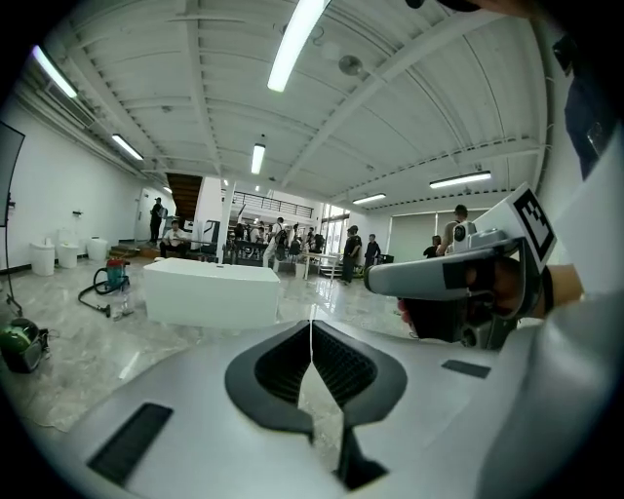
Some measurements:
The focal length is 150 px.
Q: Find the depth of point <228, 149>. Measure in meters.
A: 2.74
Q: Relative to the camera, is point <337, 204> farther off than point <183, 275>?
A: yes
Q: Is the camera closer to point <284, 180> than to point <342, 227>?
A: yes
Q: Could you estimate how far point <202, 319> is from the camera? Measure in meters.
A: 1.27
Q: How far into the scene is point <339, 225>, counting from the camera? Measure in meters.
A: 5.87
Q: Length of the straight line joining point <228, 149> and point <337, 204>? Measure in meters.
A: 3.93
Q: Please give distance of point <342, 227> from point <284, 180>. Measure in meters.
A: 2.92
